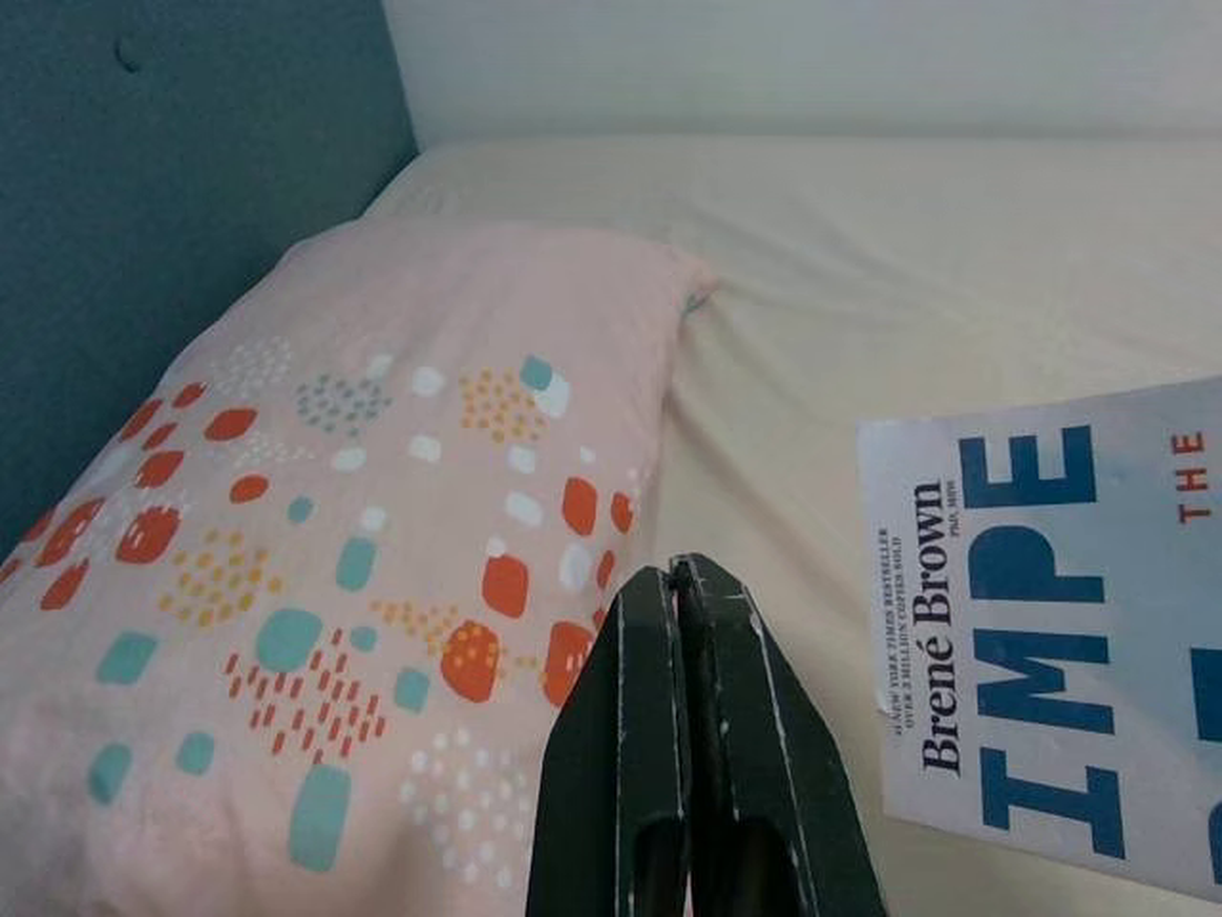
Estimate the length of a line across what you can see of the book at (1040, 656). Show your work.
Real size: about 14.1 cm
Opposite edges: (1040, 407), (1040, 853)
Apparent size = 853 - 407 = 446 px
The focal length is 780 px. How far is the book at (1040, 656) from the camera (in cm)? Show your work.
Distance from the camera = focal length * real size / apparent size = 780 * 14.1 / 446 = 24.7 cm
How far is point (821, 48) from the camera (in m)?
0.875
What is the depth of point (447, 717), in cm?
34.8
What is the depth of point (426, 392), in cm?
45.9
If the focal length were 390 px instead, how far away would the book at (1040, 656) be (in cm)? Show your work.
Distance from the camera = focal length * real size / apparent size = 390 * 14.1 / 446 = 12.3 cm
